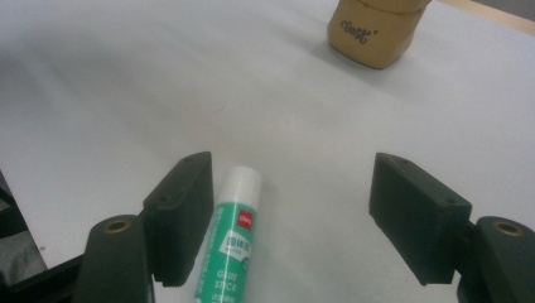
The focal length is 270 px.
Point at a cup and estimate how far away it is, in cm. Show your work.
Pixel: (377, 25)
Edges: (328, 34), (413, 34)
Apparent size = 413 - 328 = 85 px
Actual size ≈ 8.0 cm
Depth = focal length * actual size / apparent size = 270 * 8.0 / 85 = 25.4 cm
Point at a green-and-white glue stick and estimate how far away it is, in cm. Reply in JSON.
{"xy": [230, 246], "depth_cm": 14.3}
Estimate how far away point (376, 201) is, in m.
0.095
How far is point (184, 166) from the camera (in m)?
0.090
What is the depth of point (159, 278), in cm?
7.1
